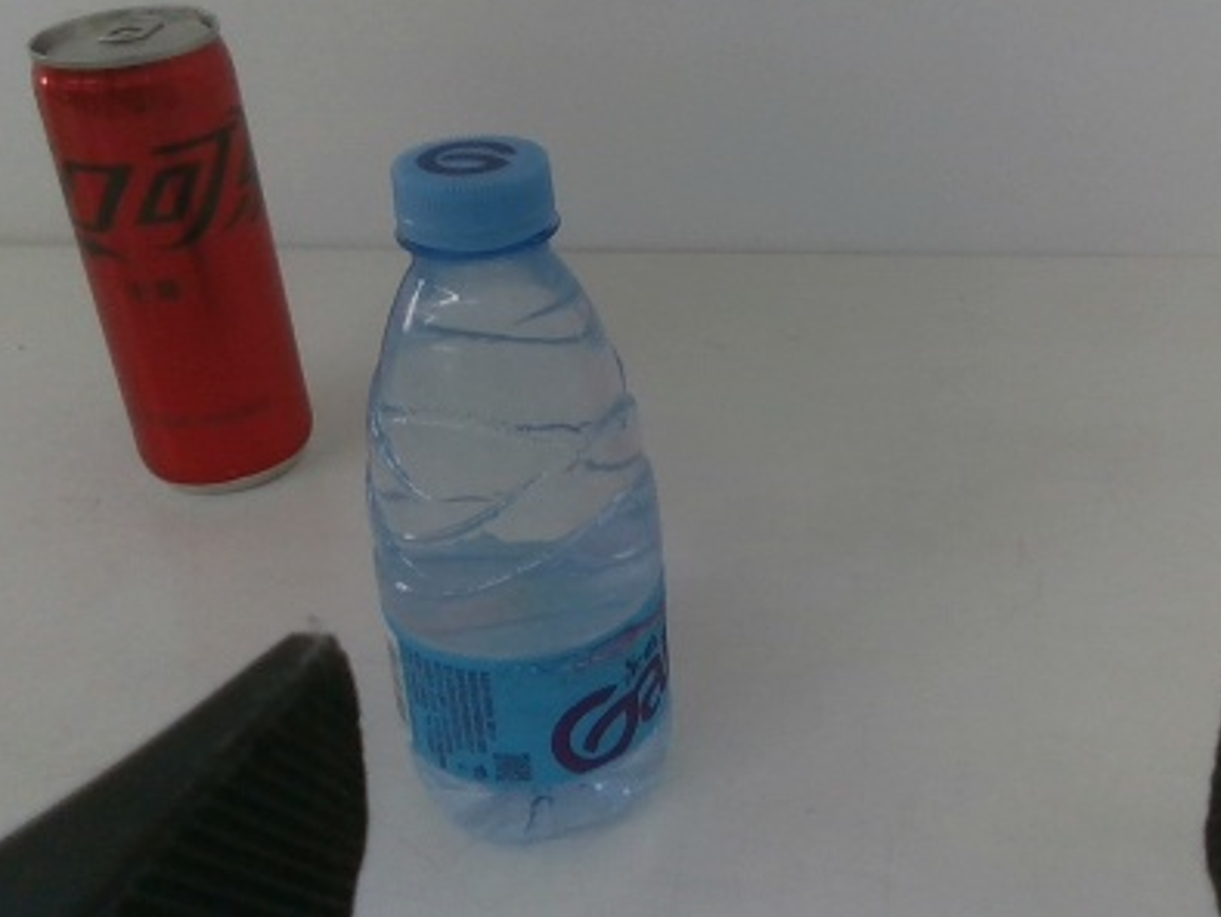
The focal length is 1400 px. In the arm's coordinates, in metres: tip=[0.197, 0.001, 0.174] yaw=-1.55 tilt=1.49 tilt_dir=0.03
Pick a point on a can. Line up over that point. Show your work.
Can: pixel (178, 249)
Spot straight below the gripper: below the picture
Offset right in the picture ≈ -0.175 m
Offset up in the picture ≈ 0.310 m
Picture right, in the arm's axes = (cos(yaw), sin(yaw)) = (cos(-1.55), sin(-1.55)) = (0.021, -1.000)
Picture up, in the arm's axes = (-sin(yaw), cos(yaw)) = (1.000, 0.021)
Move = offset right * picture right + offset up * picture up = -0.175 * (0.021, -1.000) + 0.310 * (1.000, 0.021) = (0.306, 0.182) m
Target = tip + move = (0.197, 0.001) + (0.306, 0.182) = (0.503, 0.183) m
Length of the move = sqrt(0.306^2 + 0.182^2) = 0.356 m
Lined up before moving (within 0.02 m)? 0.356 >= 0.02, so no
